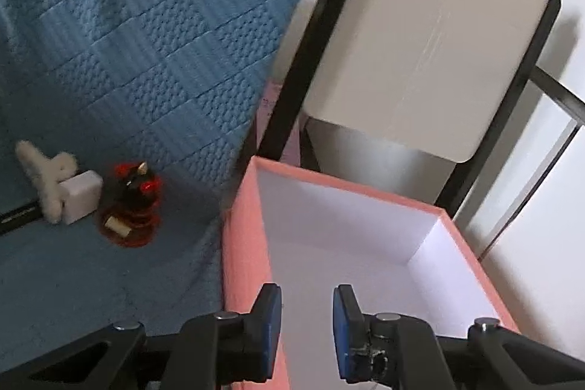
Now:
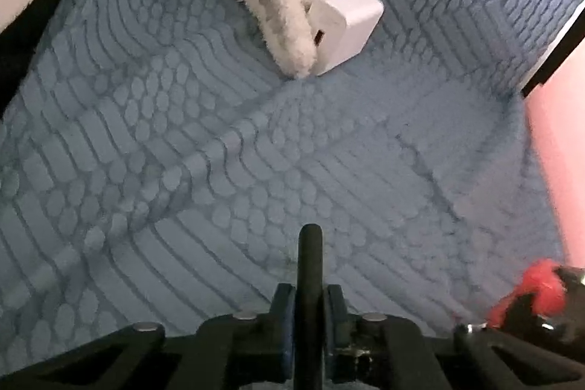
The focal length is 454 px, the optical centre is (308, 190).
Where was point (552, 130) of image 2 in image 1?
[229, 238]
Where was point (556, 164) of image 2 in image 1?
[227, 260]
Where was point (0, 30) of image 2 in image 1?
out of view
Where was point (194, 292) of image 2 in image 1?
out of view
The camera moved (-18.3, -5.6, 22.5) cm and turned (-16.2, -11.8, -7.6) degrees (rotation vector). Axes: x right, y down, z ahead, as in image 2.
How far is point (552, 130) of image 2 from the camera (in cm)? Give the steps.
Same point in image 1: (229, 238)
Lens distortion: too large to triangulate
Depth by eye ~ 33.7 cm
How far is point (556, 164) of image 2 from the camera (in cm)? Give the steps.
Same point in image 1: (227, 260)
Lens distortion: too large to triangulate
Depth by eye ~ 32.1 cm
